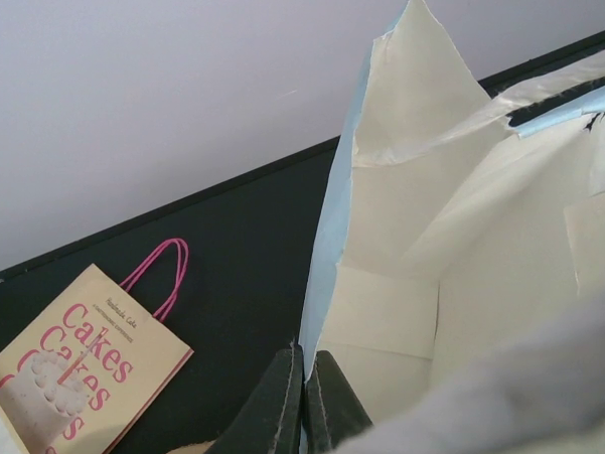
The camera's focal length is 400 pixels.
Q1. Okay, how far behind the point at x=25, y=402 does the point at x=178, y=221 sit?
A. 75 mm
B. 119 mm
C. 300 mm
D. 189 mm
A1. B

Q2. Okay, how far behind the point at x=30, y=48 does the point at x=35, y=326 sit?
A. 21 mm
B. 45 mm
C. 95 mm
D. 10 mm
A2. C

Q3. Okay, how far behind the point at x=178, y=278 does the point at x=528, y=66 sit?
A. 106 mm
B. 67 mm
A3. A

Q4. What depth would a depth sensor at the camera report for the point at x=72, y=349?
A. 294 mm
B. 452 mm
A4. B

